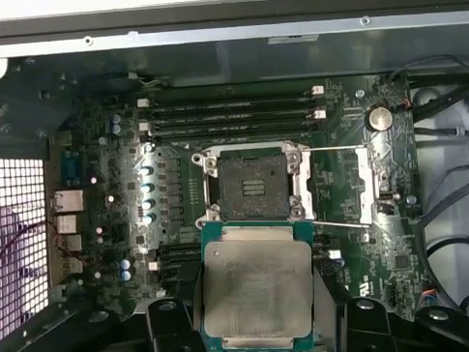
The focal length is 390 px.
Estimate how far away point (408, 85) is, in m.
0.34
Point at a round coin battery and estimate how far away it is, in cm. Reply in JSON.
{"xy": [379, 119], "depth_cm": 32.8}
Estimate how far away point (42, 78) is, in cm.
24.7
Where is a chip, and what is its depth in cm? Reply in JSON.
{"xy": [256, 285], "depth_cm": 15.4}
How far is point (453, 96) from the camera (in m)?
0.34
